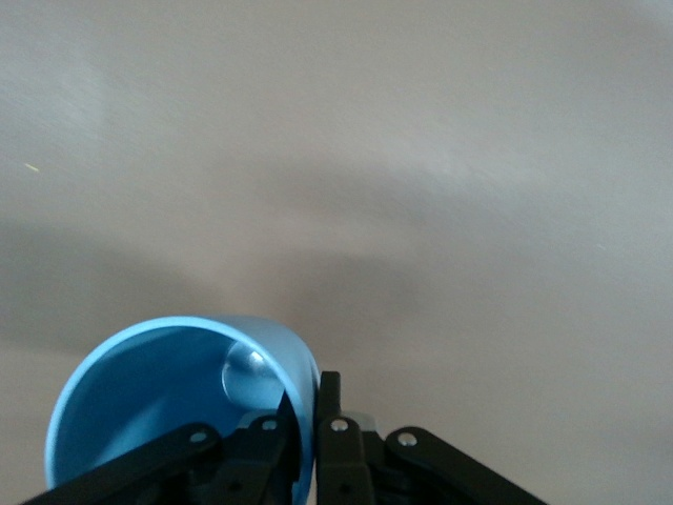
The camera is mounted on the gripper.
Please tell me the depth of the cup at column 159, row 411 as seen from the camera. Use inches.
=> 6.8 in, roughly.
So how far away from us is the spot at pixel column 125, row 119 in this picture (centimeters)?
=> I'd say 24.0 cm.
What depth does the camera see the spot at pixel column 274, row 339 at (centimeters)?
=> That's 15.9 cm.
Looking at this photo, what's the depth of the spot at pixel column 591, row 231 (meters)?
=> 0.350 m.
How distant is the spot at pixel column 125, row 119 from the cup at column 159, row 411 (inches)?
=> My estimate is 6.7 in.
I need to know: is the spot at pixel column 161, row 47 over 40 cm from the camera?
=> No
